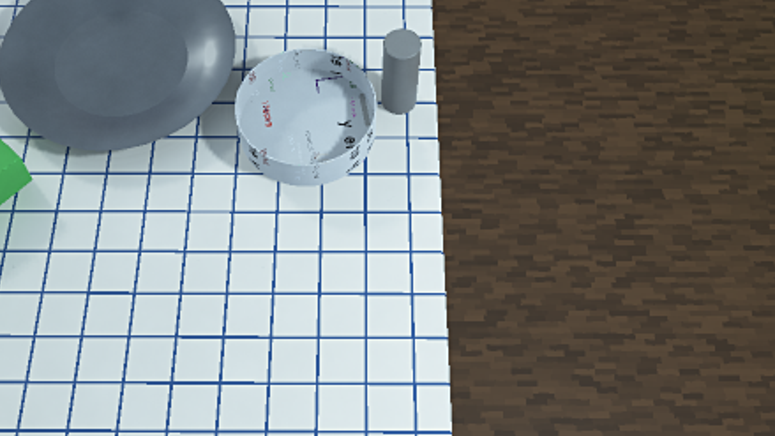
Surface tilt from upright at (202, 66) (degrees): 69
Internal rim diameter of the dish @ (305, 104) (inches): 4
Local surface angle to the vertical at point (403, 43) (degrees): 90
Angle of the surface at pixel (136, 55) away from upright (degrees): 90
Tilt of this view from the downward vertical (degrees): 28
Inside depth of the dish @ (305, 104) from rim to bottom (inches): 1
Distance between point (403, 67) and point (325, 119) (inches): 3
